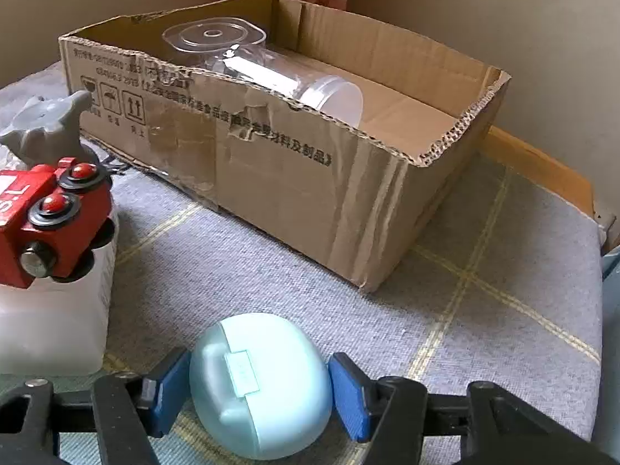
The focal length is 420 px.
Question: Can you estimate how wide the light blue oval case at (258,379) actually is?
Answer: 1.8in.

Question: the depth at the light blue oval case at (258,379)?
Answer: 5.0in.

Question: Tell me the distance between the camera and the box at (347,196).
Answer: 6.6in.

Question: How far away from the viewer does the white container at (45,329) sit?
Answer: 5.2in.

